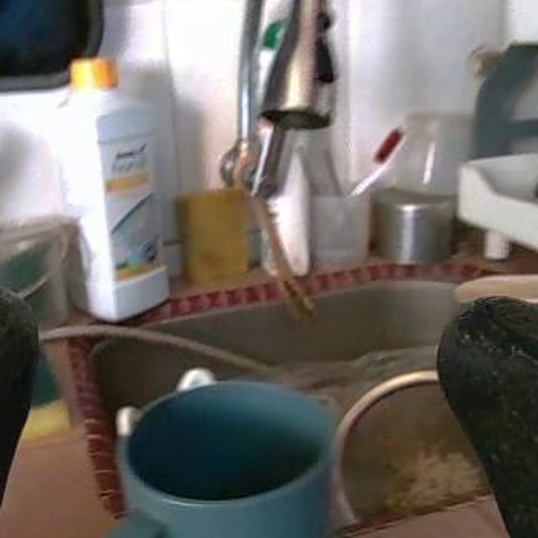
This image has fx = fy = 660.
Q1. Which way, left or right, is the wrong direction to pan the camera to centre the bottle seen at <104, 134>?
A1. right

Q2. If the wrist turned the camera toward the bottle seen at <104, 134>, would it be turning right or left?
A2. left

